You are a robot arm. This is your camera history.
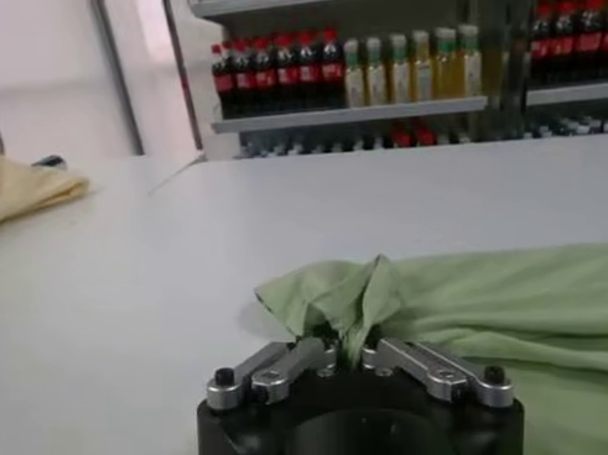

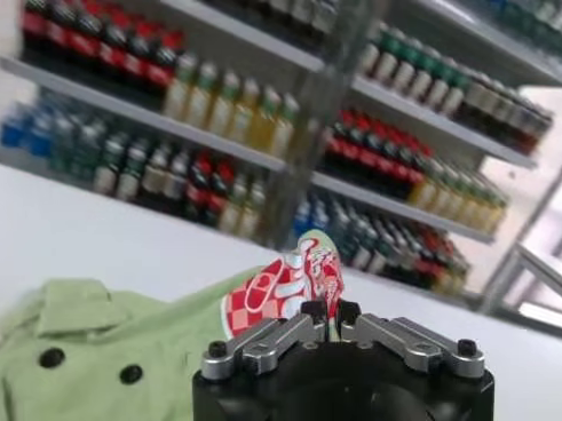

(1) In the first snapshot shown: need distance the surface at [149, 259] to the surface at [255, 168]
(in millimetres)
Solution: 205 mm
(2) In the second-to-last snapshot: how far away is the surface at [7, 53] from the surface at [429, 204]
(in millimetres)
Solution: 2198 mm
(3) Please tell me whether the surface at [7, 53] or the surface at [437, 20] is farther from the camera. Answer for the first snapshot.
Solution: the surface at [7, 53]
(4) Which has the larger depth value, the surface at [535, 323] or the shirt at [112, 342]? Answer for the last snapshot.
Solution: the surface at [535, 323]
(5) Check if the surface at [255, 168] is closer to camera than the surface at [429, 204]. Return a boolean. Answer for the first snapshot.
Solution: false
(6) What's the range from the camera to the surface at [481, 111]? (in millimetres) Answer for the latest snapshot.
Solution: 1400 mm
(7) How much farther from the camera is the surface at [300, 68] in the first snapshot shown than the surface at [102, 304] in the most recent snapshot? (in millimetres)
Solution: 846 mm
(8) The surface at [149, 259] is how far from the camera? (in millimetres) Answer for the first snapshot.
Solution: 336 mm
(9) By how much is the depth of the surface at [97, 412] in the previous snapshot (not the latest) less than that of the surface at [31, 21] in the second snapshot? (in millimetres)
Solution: 935 mm
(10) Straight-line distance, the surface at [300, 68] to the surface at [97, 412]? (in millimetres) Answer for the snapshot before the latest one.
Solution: 1136 mm
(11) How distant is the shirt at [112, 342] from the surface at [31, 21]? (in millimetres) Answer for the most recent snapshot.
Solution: 1194 mm
